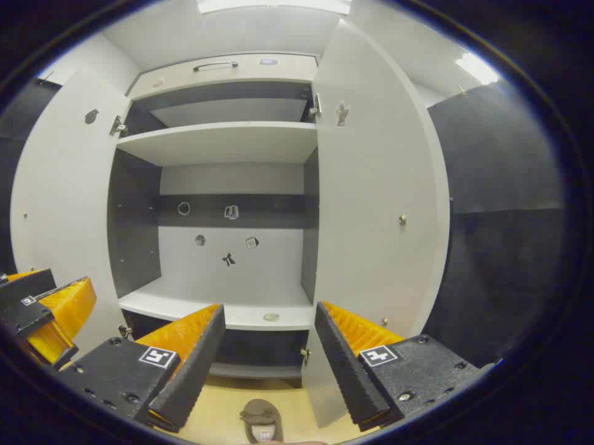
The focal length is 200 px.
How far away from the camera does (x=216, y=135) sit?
0.357 meters

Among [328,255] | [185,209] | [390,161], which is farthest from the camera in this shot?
[185,209]

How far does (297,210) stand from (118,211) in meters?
0.536

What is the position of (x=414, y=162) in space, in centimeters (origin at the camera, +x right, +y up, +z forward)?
(9.6, 5.4, 13.3)

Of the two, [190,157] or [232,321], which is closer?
[232,321]

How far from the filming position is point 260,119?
0.555 metres

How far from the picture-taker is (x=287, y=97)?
0.420 meters

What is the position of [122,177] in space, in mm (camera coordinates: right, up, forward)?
(-444, 140, 351)

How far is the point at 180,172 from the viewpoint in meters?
0.592

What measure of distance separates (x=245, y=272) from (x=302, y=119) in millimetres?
581

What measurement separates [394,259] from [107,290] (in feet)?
1.707

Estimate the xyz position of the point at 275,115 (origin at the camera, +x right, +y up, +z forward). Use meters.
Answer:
(-0.055, 0.377, 0.528)

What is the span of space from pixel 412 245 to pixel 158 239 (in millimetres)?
719

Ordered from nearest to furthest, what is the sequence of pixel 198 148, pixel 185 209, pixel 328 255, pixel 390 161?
1. pixel 390 161
2. pixel 328 255
3. pixel 198 148
4. pixel 185 209

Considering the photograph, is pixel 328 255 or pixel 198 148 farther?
pixel 198 148

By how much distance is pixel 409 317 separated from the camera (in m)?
0.127

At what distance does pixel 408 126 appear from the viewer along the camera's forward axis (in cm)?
12.7

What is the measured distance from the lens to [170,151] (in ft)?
1.390

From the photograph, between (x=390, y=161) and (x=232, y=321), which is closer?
(x=390, y=161)

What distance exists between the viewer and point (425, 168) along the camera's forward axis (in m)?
0.121

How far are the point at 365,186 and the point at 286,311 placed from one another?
0.374 meters

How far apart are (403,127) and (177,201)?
2.219 ft

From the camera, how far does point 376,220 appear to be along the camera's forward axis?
19.3 centimetres
